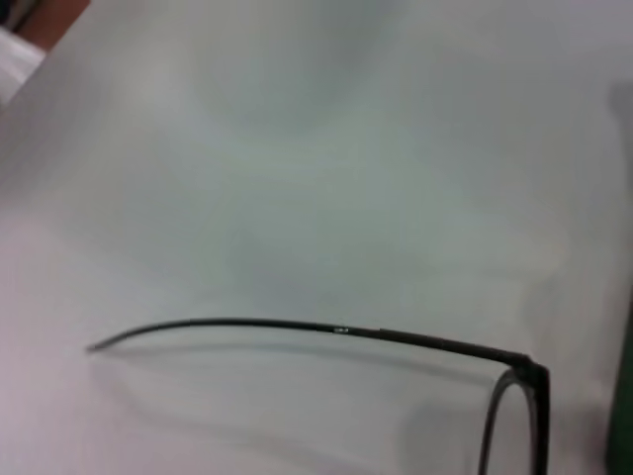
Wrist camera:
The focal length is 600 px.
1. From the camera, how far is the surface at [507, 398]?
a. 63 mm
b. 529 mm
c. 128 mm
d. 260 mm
d.
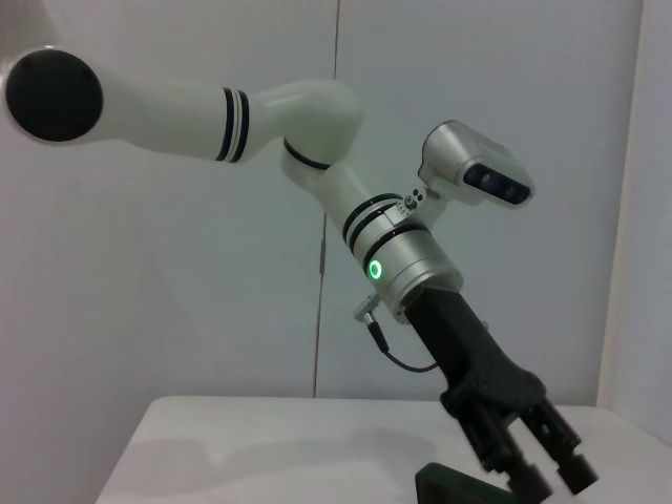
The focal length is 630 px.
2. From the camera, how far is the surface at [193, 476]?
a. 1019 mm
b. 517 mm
b.
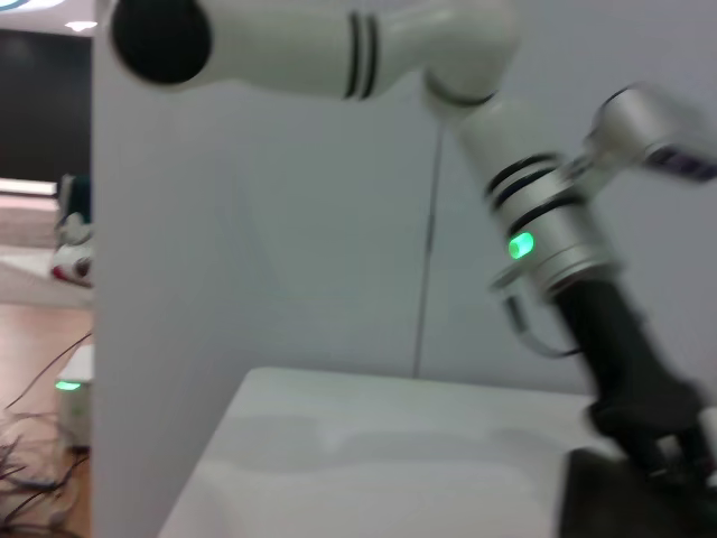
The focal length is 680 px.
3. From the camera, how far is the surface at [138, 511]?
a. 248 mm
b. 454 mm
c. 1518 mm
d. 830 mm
d.
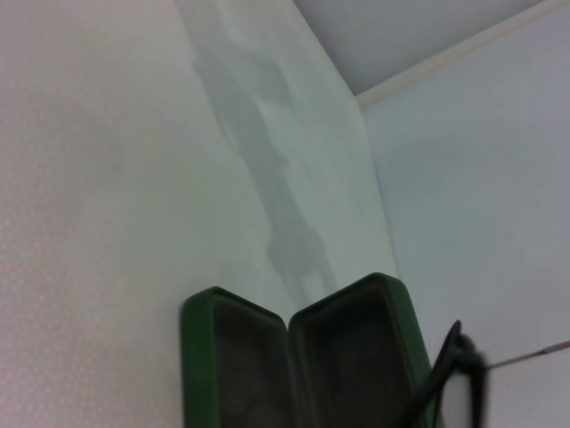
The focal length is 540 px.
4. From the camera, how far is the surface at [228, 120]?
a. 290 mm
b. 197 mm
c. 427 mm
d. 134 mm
a.
